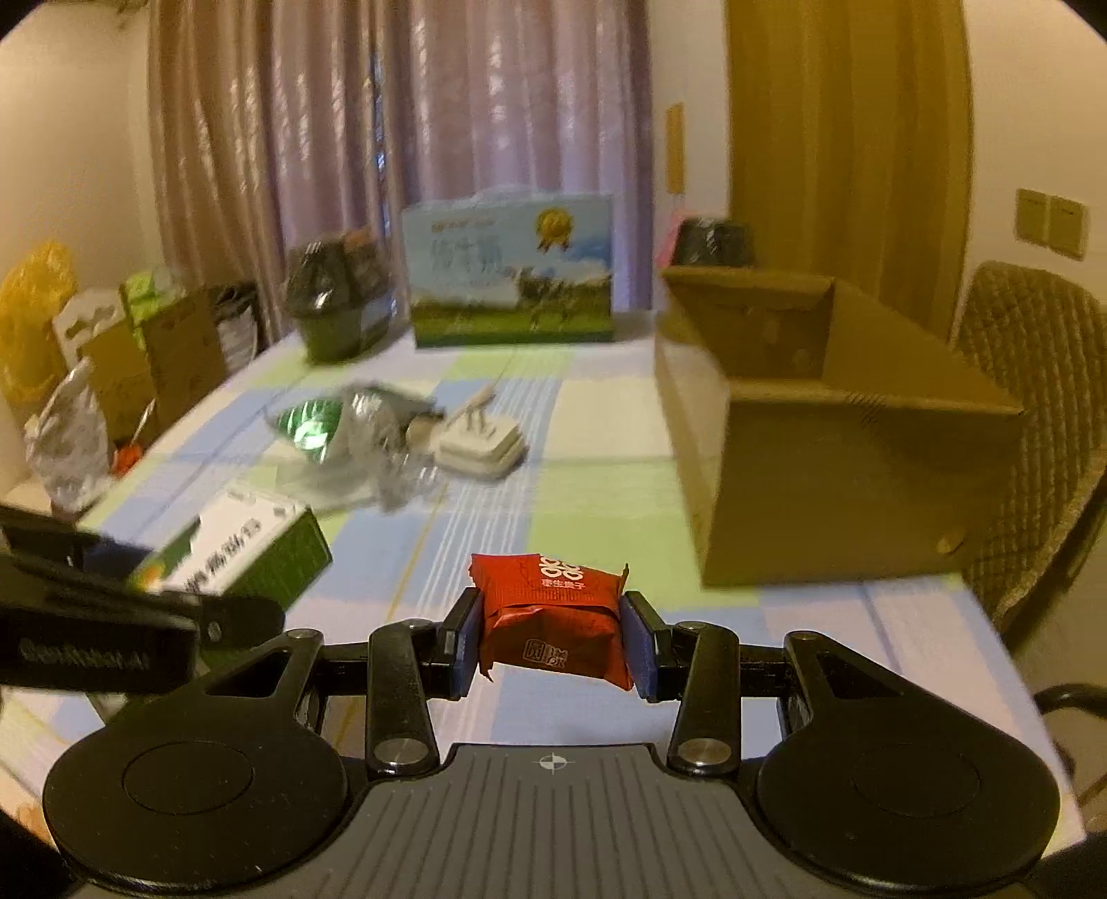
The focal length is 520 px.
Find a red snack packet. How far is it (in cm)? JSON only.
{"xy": [551, 616], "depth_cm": 12.6}
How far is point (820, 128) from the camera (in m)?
0.599
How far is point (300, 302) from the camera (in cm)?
59.9
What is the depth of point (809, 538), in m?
0.275
